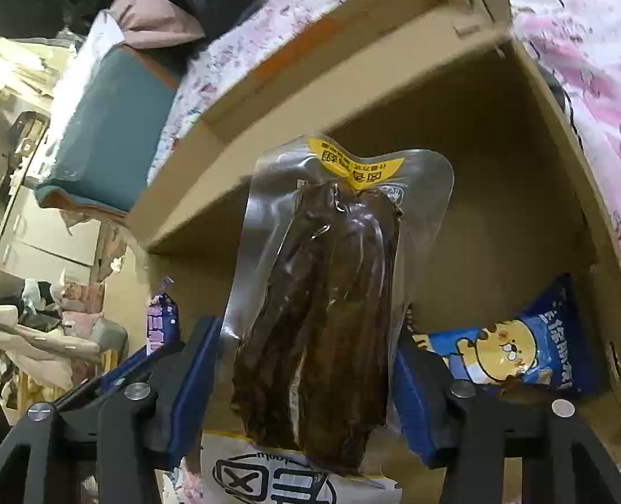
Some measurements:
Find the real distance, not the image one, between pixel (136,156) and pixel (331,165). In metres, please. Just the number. 0.623
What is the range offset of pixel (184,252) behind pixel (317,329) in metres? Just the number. 0.176
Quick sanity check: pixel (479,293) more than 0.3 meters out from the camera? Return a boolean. false
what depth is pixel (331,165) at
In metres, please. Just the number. 0.115
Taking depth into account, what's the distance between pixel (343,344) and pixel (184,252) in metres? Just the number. 0.212
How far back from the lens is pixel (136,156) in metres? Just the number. 0.611
